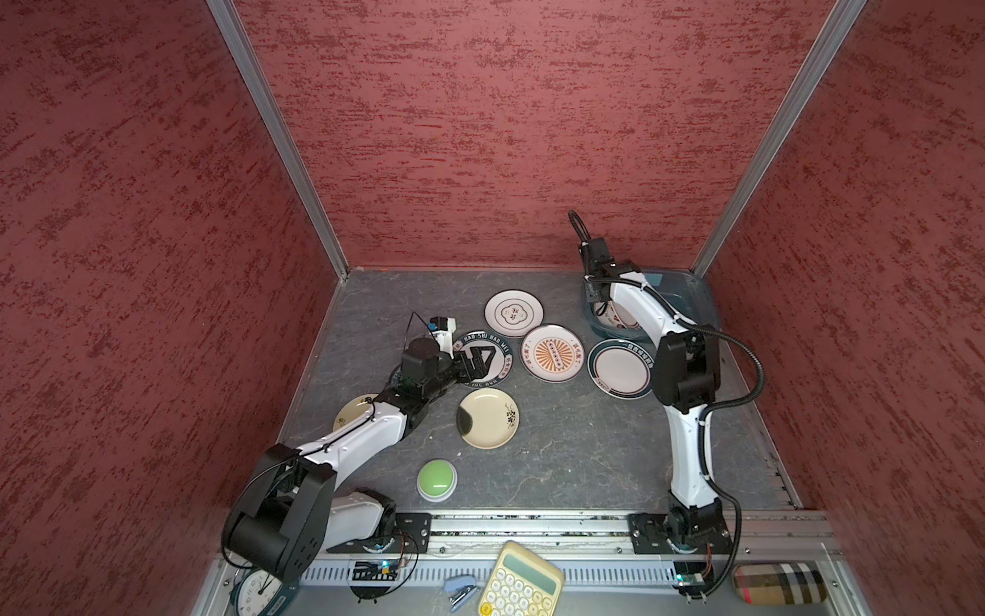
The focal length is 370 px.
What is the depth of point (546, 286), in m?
1.220
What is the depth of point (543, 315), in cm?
110.6
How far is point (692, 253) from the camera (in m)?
1.240
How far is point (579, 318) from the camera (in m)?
1.120
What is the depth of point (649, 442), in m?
0.885
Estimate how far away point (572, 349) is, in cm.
104.1
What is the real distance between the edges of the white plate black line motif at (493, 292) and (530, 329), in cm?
16.7
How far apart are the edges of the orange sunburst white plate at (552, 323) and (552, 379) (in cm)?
16.5
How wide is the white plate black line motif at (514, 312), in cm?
17.9
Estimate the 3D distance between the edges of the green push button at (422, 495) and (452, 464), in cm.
8.5
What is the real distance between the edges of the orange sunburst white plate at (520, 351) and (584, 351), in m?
0.178
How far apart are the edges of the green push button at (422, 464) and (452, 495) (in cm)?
9.3
